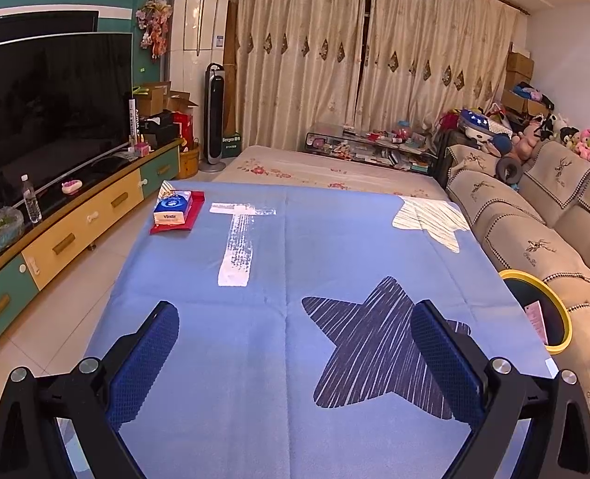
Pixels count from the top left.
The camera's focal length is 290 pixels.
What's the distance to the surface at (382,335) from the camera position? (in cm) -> 29.9 cm from the camera.
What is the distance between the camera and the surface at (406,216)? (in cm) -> Looks like 52.1 cm.
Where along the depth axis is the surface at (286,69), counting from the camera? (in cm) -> It's roughly 239.3 cm from the lens.
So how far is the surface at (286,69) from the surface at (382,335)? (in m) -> I get 2.717 m.
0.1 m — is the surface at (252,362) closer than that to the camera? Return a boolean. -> false
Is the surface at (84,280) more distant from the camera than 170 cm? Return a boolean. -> false
